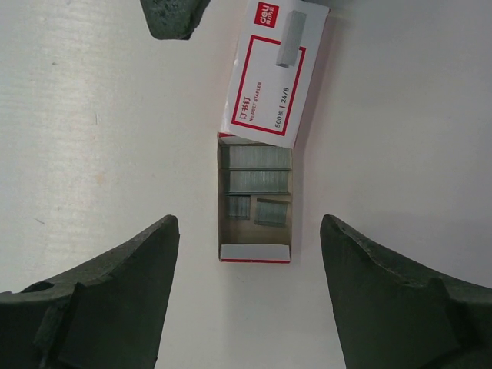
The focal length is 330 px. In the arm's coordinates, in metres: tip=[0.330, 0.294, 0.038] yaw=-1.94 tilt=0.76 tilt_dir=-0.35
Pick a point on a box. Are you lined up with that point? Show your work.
Box: at (280, 36)
Spot straight below the gripper: (249, 212)
Error right in the image: about 0.014 m
Error up in the image: about 0.085 m
Image right, in the arm's axes = (cos(yaw), sin(yaw)) = (cos(-1.94), sin(-1.94)) = (-0.361, -0.933)
Image up, in the arm's axes = (-sin(yaw), cos(yaw)) = (0.933, -0.361)
Move = error right * image right + error up * image up = 0.014 * (-0.361, -0.933) + 0.085 * (0.933, -0.361) = (0.074, -0.044) m
Target = tip + move = (0.330, 0.294) + (0.074, -0.044) = (0.404, 0.250) m
Length of the move = sqrt(0.074^2 + (-0.044)^2) = 0.086 m
Lined up (within 0.02 m)? 0.086 >= 0.02, so no
